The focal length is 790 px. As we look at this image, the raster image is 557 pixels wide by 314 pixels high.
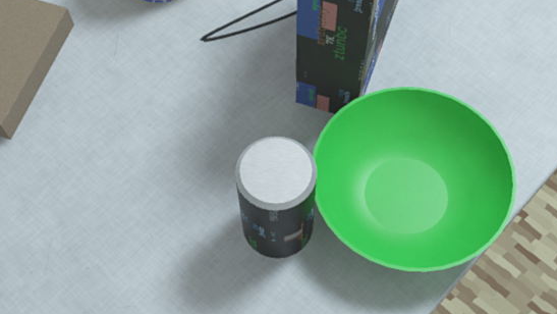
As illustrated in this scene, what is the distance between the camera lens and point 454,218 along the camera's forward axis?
73.8 centimetres

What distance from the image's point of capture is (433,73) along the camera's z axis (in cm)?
81.7

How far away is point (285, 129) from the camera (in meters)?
0.790

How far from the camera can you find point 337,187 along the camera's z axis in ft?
2.432

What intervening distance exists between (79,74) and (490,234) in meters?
0.441

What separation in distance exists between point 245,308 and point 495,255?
3.625ft

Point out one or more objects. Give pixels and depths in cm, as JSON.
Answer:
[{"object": "bowl", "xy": [413, 178], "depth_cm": 75.9}, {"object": "box", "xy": [2, 63], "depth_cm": 79.3}, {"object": "can", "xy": [276, 196], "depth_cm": 62.4}]

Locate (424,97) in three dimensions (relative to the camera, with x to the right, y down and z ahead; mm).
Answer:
(139, -57, 754)

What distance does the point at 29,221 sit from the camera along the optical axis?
0.749 m

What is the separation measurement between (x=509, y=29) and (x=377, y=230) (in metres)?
0.277

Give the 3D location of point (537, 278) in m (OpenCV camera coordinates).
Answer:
(0.548, 0.258, 1.667)

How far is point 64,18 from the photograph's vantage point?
825 millimetres

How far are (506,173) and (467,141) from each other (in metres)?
0.054

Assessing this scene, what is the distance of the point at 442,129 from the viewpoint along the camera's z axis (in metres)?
0.762

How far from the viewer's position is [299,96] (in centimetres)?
79.0
